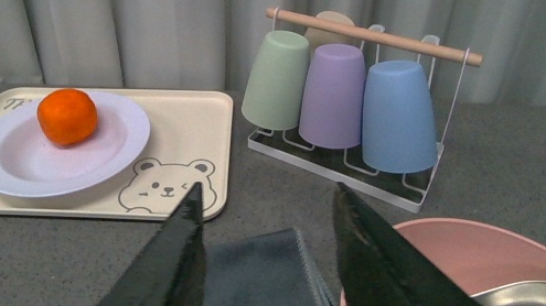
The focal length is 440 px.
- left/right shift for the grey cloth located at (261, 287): 2.7cm to the right
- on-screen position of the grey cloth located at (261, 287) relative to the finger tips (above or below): below
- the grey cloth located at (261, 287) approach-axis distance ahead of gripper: 18.6cm
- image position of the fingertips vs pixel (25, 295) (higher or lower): higher
